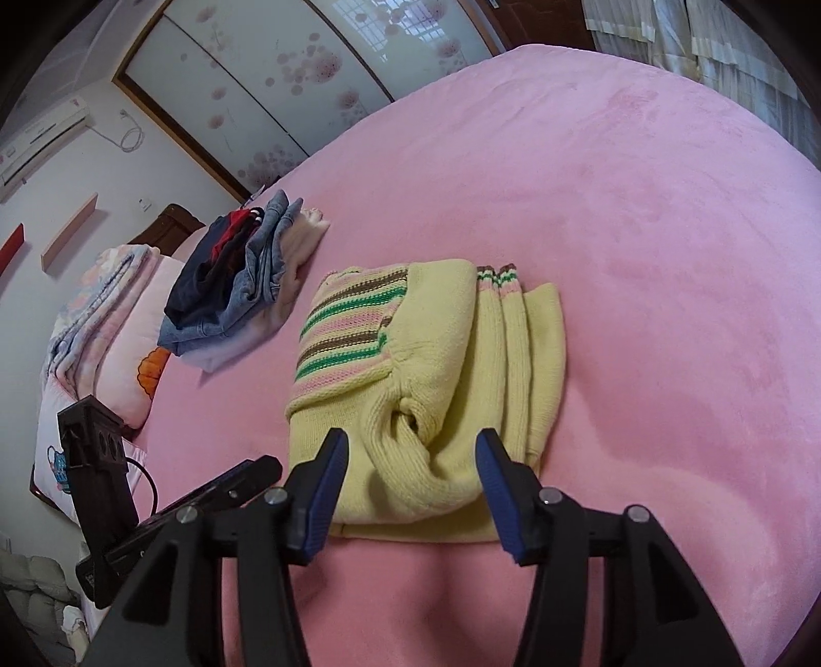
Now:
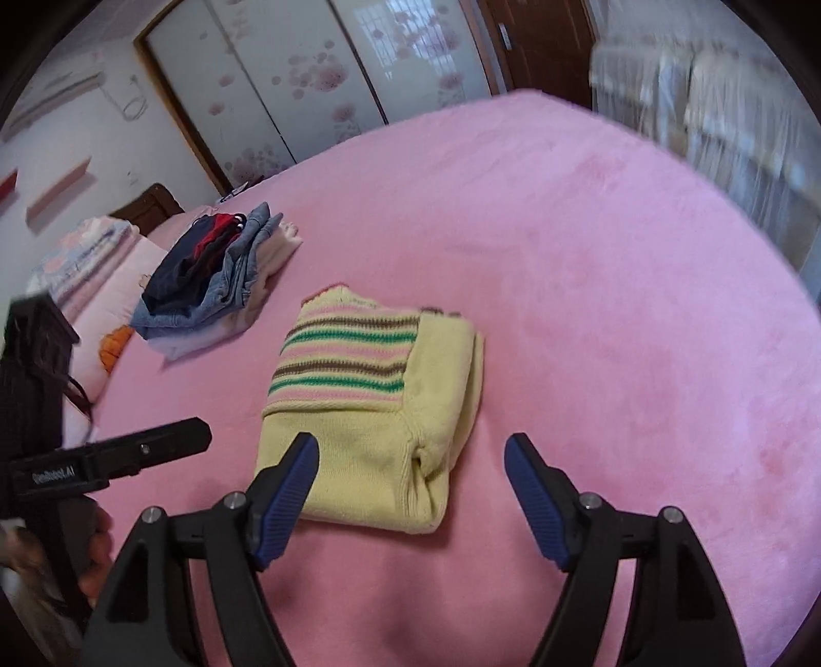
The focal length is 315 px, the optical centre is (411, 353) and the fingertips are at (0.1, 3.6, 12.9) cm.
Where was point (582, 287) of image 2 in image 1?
[658, 219]
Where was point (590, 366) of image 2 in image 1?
[689, 307]
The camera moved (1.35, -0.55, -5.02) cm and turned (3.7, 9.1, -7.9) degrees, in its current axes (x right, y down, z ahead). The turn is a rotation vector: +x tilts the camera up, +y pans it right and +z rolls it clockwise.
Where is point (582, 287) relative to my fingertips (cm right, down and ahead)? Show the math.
Match in image 1: (658, 219)
Lens distortion: too large to triangulate
Depth ≈ 25.3 cm
Right of the camera ≈ 15.5 cm
Down from the camera ≈ -6.0 cm
Offset = (right, down, depth) - fingertips = (15.5, -6.0, 25.3) - (0.1, 3.6, 12.9) = (15.4, -9.6, 12.4) cm
Between the fingers? no
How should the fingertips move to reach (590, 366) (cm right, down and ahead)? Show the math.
Match in image 1: (689, 307)
Lens distortion: too large to triangulate
Depth ≈ 20.9 cm
Right of the camera ≈ 13.4 cm
Down from the camera ≈ 1.0 cm
Offset = (right, down, depth) - fingertips = (13.4, 1.0, 20.9) - (0.1, 3.6, 12.9) = (13.3, -2.6, 8.0) cm
Between the fingers? no
